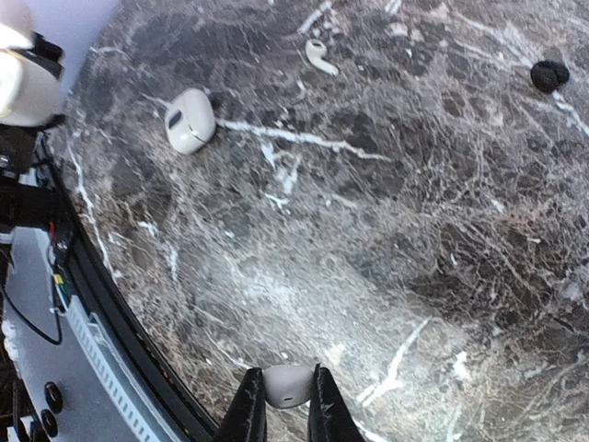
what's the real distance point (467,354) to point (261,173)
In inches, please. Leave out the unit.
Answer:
7.1
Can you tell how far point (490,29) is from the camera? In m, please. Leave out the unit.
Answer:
0.153
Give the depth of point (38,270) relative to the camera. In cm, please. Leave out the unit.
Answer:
42.2
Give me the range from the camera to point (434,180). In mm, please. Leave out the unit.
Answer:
169
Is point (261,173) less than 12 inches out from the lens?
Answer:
Yes
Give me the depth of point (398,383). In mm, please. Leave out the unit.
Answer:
166
